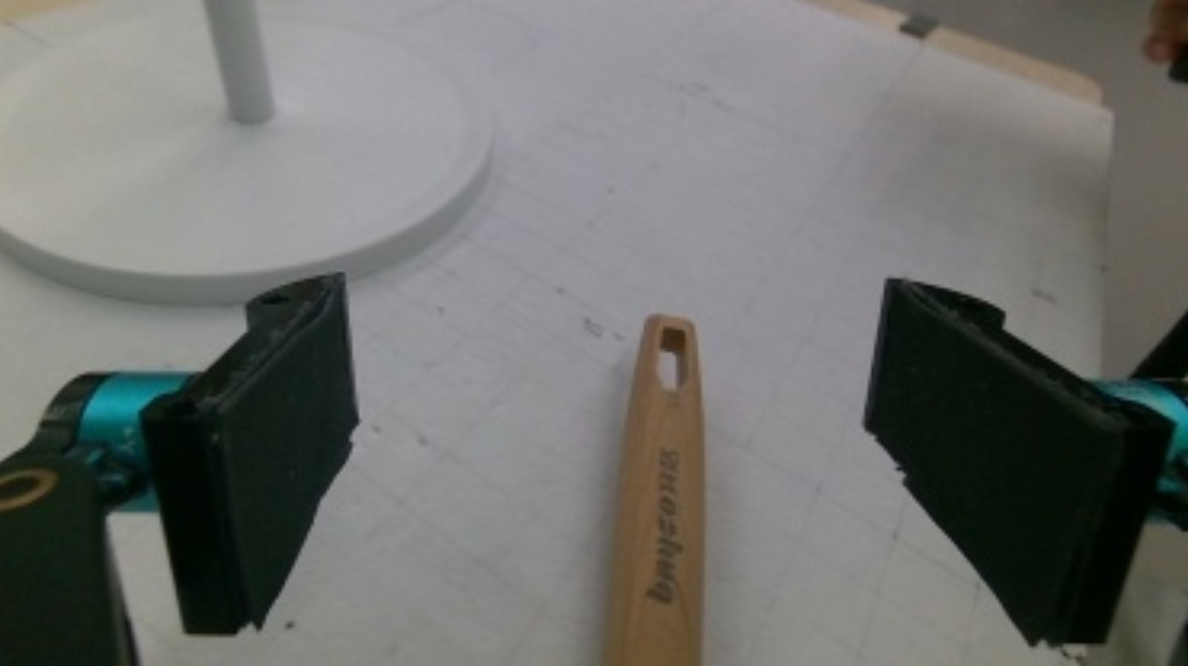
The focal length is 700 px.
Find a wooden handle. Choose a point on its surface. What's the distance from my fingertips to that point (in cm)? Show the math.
Where the fingertips would meet: at (608, 319), depth ≈ 11.2 cm
Wooden handle: at (654, 625), depth ≈ 15.3 cm
Ahead = object depth - fingertip depth = 15.3 - 11.2 = 4.1 cm
Right of the fingertips ≈ 1.4 cm
Down from the fingertips ≈ 7.0 cm
Distance = sqrt(ahead^2 + right^2 + down^2) = sqrt(4.1^2 + 1.4^2 + 7.0^2) = 8.2 cm
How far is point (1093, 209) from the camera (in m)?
0.344
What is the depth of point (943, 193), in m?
0.336
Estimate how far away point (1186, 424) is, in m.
0.072
